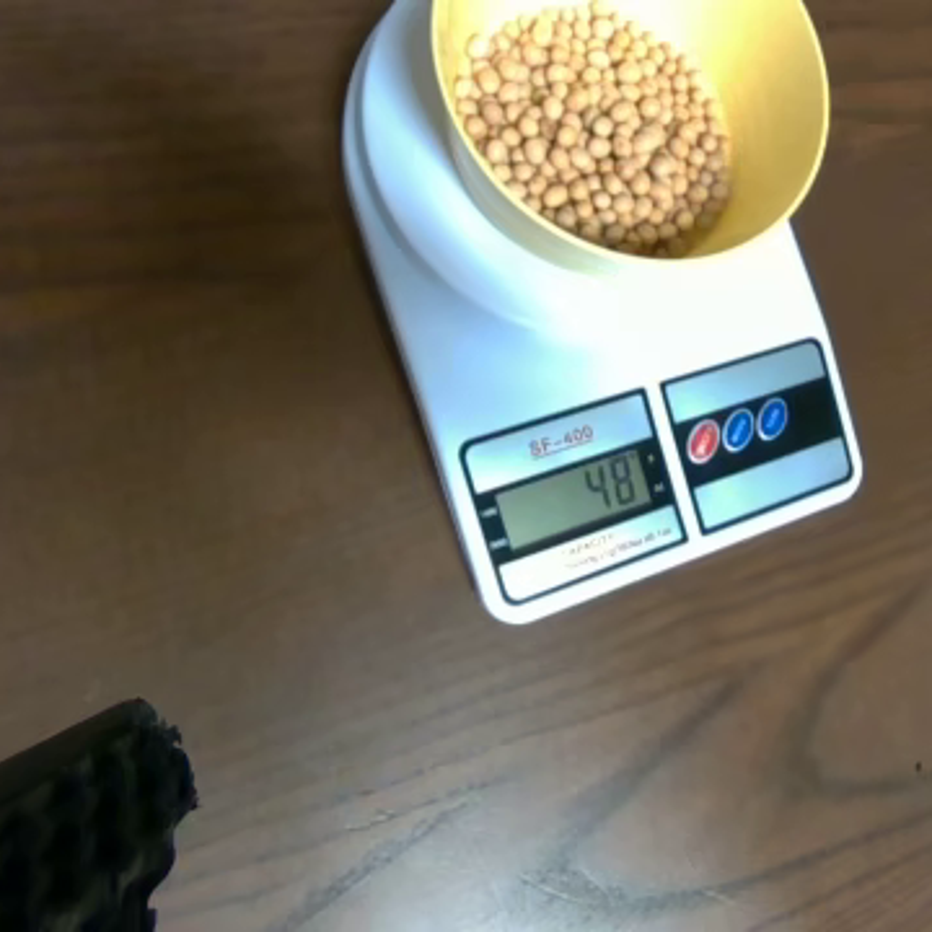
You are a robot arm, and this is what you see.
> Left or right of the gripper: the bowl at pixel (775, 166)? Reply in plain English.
The side of the gripper that the bowl at pixel (775, 166) is on is the right.
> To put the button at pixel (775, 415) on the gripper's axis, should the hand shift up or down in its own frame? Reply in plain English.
To aim directly at the button at pixel (775, 415), the end effector must shift, in its own frame, down.
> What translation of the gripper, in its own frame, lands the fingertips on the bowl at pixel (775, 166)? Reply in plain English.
In the end effector's own frame, reaching the bowl at pixel (775, 166) takes a move of 0.060 m right, 0.041 m up and 0.208 m forward.
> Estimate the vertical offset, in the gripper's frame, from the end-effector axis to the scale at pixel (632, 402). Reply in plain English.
The up/down offset of the scale at pixel (632, 402) from the tool axis, in the tool frame, is 0.034 m down.
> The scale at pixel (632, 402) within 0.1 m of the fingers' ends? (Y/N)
N
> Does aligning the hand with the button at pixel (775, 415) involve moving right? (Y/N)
Y
